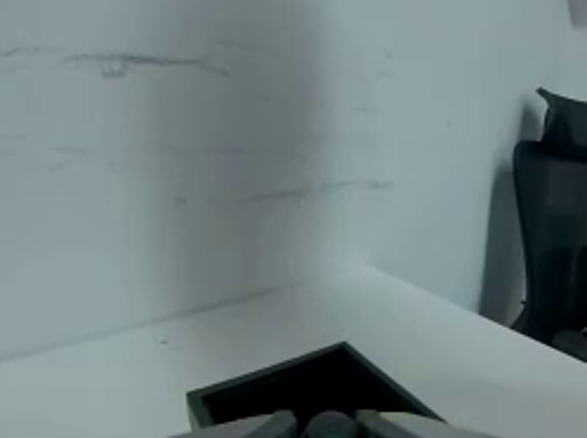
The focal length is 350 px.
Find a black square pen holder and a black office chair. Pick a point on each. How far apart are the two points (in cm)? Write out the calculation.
Black square pen holder: at (274, 392), depth ≈ 16.4 cm
Black office chair: at (566, 236), depth ≈ 84.0 cm
Gap in the image plane ≈ 69.4 cm
Depth gap = 84.0 - 16.4 = 67.6 cm
Distance = sqrt(gap in the image plane^2 + depth gap^2) = sqrt(69.4^2 + 67.6^2) = 96.9 cm
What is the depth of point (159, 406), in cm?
26.8
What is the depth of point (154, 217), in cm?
35.2
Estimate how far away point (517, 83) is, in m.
0.785
